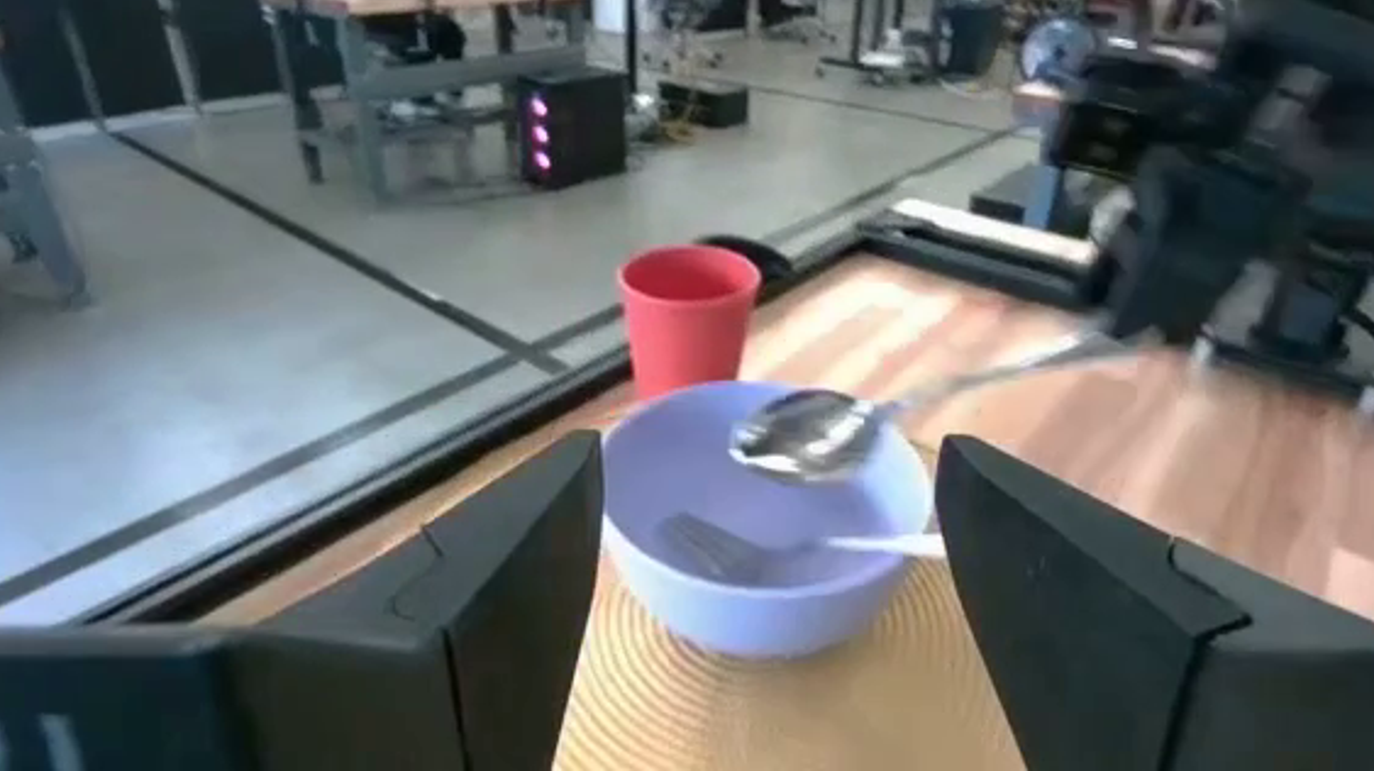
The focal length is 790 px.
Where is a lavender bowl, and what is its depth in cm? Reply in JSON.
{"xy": [813, 601], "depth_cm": 30.2}
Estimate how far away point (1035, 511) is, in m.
0.081
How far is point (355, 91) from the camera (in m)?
3.326
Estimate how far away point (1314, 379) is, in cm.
58.9
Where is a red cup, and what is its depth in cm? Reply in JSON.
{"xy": [704, 306], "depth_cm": 44.2}
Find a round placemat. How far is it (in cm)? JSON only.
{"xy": [872, 706], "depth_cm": 34.3}
